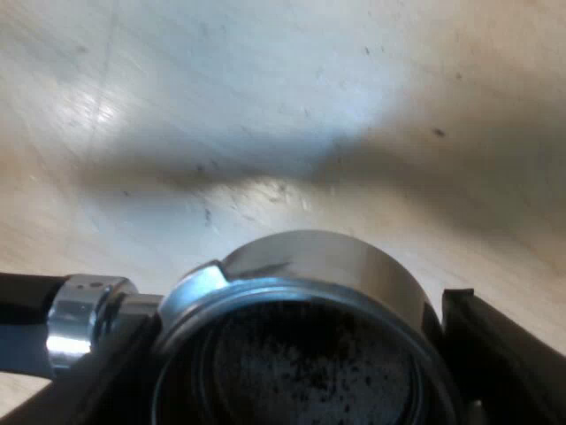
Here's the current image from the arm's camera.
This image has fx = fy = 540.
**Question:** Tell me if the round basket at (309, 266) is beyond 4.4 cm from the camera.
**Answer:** yes

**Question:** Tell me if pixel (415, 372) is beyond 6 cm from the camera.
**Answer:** yes

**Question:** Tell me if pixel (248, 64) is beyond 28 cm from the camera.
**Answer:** no

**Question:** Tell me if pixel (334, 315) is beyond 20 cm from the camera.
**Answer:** no

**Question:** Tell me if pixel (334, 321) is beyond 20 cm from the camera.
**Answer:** no

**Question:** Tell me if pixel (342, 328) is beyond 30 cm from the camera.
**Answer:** no

